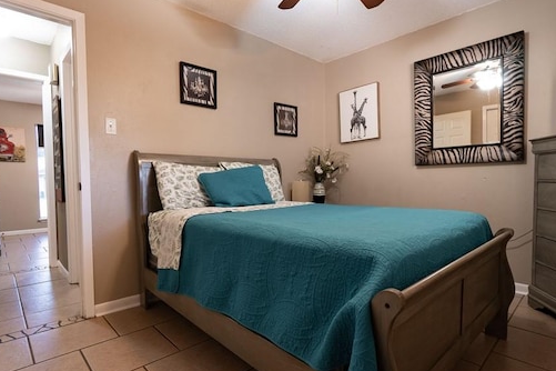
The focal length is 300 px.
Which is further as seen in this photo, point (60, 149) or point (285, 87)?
point (285, 87)

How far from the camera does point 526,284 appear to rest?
234 centimetres

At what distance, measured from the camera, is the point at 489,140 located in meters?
2.50

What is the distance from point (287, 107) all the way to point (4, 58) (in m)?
2.91

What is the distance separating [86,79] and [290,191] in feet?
7.05

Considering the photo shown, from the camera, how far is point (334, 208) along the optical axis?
221 cm

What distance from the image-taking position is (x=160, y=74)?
2.46 m

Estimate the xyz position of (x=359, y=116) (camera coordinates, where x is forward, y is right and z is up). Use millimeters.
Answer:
(3409, 920, 779)

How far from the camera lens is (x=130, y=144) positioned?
231cm

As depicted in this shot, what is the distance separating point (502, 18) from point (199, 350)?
3.32m

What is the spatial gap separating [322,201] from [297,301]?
8.28 ft

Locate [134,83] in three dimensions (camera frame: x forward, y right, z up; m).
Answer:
(2.34, -1.08, 0.77)

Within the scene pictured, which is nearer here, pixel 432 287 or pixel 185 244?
pixel 432 287

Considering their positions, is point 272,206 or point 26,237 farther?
point 26,237

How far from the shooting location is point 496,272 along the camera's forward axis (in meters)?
1.58

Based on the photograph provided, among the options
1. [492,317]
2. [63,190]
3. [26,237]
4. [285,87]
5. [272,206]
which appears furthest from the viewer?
[26,237]

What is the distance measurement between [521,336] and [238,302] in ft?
5.63

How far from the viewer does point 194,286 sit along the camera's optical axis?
1.60 meters

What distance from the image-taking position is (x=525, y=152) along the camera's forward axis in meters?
2.33

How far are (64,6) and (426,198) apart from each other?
3.25 meters

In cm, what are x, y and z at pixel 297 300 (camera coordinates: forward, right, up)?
(103, 7, -40)

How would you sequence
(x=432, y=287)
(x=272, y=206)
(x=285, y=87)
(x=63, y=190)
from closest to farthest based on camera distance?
1. (x=432, y=287)
2. (x=272, y=206)
3. (x=63, y=190)
4. (x=285, y=87)

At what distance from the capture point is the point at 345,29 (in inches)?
117
